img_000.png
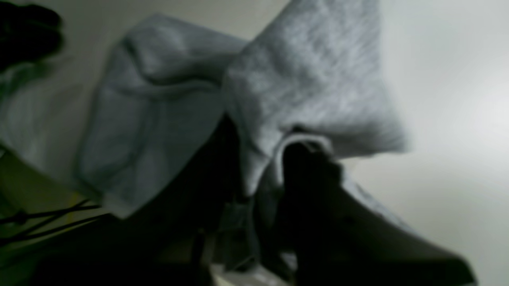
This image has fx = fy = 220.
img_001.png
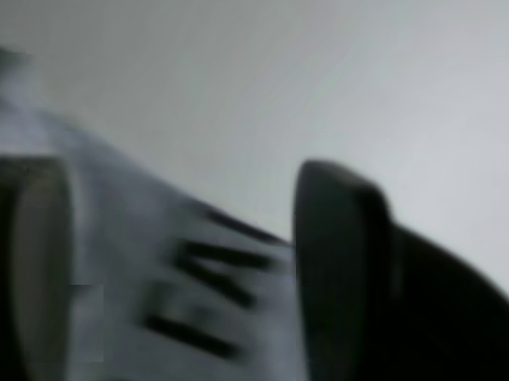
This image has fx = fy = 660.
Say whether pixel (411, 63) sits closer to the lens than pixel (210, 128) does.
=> no
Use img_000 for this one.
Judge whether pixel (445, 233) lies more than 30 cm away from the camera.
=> no
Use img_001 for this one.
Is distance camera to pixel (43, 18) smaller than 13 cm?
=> no
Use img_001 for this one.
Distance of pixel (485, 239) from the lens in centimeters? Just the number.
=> 30.0
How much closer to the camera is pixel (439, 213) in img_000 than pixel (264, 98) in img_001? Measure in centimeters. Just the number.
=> 8.1
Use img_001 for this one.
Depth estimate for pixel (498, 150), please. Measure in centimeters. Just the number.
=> 31.8
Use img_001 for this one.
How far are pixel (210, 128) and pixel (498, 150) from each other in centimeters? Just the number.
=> 13.6
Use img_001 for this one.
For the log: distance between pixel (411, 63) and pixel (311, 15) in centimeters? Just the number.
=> 5.1
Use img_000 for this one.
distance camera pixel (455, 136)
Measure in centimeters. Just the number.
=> 21.2
